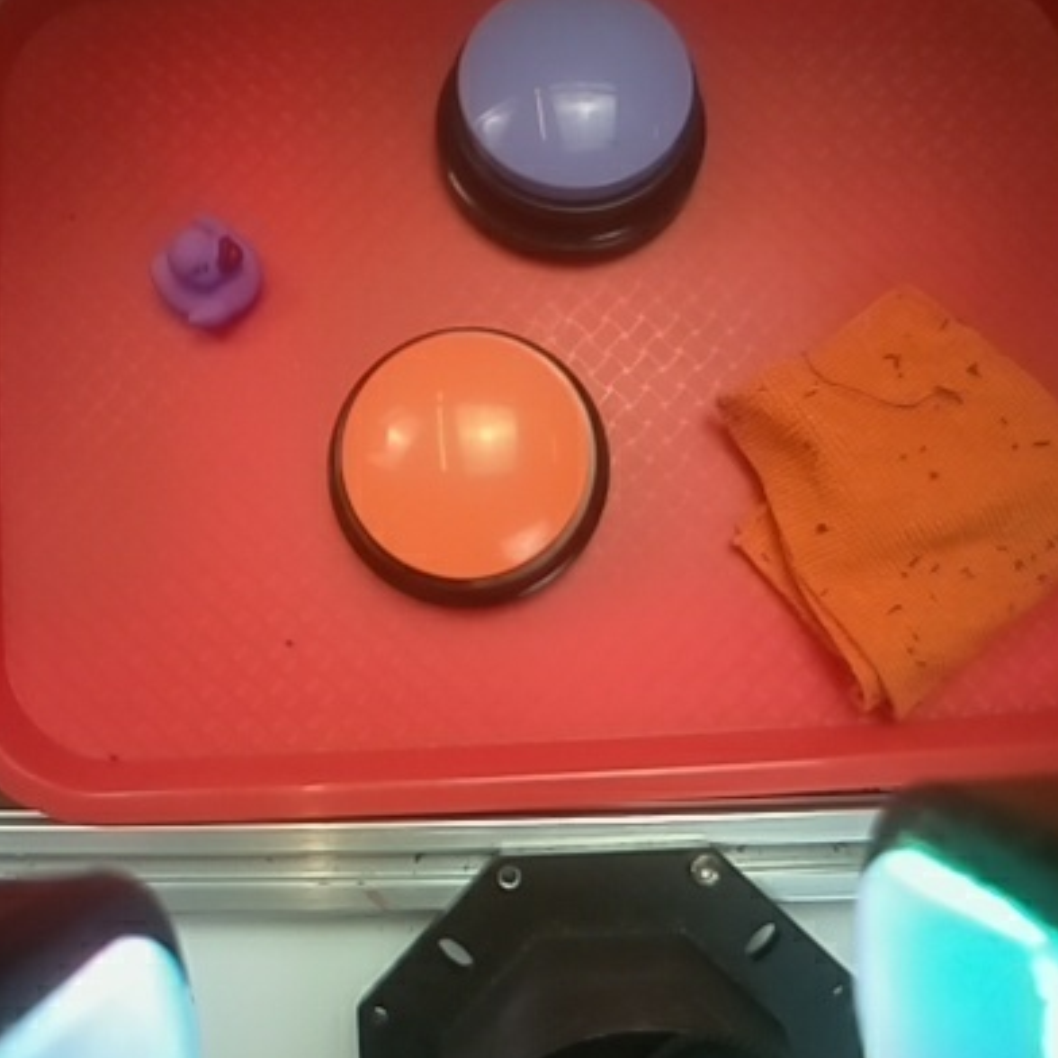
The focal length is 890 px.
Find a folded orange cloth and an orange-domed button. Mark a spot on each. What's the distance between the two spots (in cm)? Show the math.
Folded orange cloth: at (932, 489), depth ≈ 26.6 cm
Orange-domed button: at (468, 454), depth ≈ 26.0 cm
Gap across the image ≈ 14.0 cm
Depth gap = 26.6 − 26.0 = 0.6 cm
Distance = √(gap across the image² + depth gap²) = √(14.0² + 0.6²) = 14.0 cm
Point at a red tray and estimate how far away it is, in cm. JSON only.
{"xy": [122, 651], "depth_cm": 28.4}
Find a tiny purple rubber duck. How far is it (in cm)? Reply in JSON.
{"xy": [209, 276], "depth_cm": 27.1}
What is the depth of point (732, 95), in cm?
29.4
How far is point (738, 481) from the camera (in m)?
0.287
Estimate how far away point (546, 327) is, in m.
0.289
